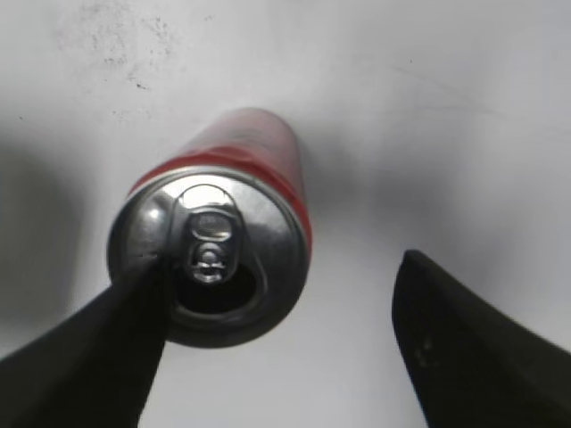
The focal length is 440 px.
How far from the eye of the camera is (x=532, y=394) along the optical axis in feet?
0.203

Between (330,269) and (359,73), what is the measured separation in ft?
0.392

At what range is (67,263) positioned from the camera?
0.270 metres

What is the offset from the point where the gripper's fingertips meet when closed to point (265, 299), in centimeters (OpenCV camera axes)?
(-0.5, 0.3, 0.4)

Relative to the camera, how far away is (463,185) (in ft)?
0.858

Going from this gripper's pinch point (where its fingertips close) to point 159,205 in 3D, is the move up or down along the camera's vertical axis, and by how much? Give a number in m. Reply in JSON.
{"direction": "up", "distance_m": 0.023}

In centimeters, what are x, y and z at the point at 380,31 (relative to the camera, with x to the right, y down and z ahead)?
(5.0, -8.9, 23.5)

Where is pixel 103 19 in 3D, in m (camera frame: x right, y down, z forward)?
(-0.096, -0.093, 0.229)

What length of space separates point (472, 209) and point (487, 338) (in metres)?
0.203

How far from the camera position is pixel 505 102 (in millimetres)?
248

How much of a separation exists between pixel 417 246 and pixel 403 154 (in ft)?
0.196

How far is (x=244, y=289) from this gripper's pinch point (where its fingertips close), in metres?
0.011

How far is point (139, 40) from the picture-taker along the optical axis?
233mm

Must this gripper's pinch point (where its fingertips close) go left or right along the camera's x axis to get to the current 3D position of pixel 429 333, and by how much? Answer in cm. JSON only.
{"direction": "right", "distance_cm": 3.3}

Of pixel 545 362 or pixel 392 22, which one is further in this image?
pixel 392 22

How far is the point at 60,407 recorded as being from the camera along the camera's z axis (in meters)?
0.064

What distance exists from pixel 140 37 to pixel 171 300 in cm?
16.4

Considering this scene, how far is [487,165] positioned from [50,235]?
26.3 centimetres

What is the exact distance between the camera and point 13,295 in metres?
0.275

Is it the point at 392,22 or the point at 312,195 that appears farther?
the point at 312,195

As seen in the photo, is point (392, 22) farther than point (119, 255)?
Yes

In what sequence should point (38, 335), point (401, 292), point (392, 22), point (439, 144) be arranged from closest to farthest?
1. point (401, 292)
2. point (392, 22)
3. point (439, 144)
4. point (38, 335)

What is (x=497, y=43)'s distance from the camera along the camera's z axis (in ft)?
0.780

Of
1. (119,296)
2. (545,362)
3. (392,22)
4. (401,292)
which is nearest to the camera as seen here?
(545,362)

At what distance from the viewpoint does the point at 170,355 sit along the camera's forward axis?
29.2cm

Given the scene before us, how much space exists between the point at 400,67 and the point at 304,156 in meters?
0.071

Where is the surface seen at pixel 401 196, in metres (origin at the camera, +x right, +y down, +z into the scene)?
(0.068, -0.001, 0.263)
